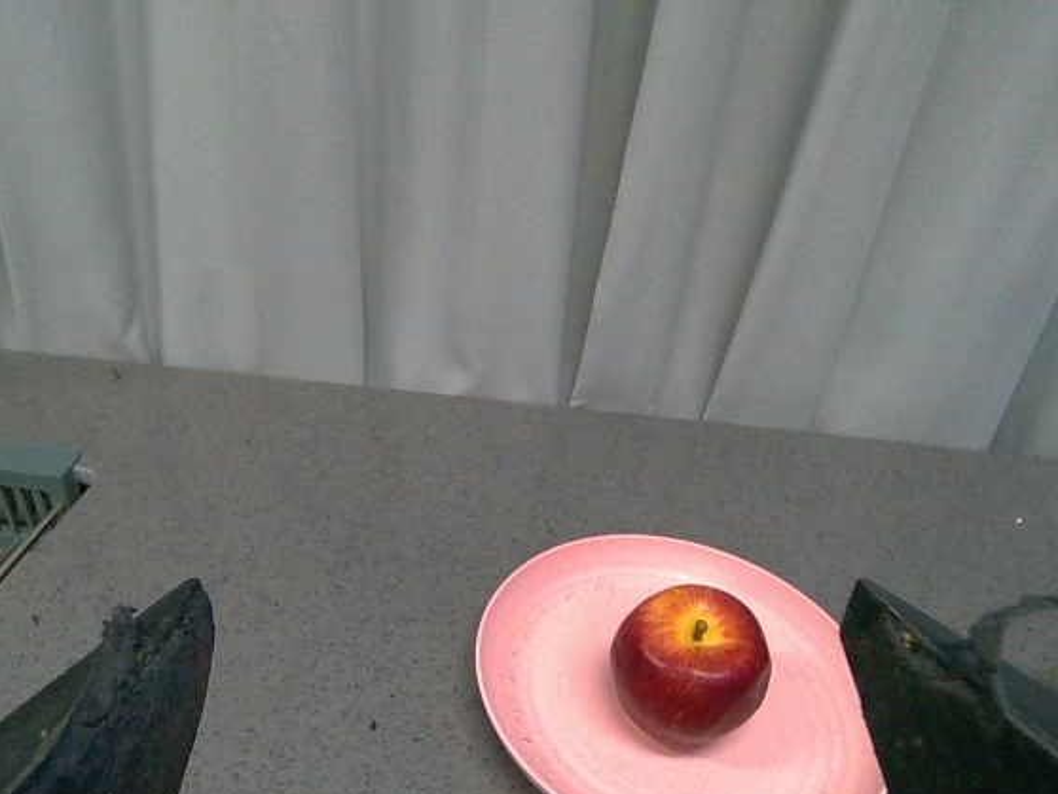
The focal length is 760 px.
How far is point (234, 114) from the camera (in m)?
0.617
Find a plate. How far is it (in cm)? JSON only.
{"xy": [782, 791], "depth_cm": 39.0}
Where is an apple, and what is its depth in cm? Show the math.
Pixel: (689, 652)
Edges: (618, 699), (761, 628)
Size in the image = sqrt((761 - 618)^2 + (699 - 628)^2) = 160 px
Actual size: about 8.2 cm
Distance = focal length * actual size / size in the image = 760 * 8.2 / 160 = 38.9 cm
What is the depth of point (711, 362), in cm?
70.0
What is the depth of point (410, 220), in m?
0.656
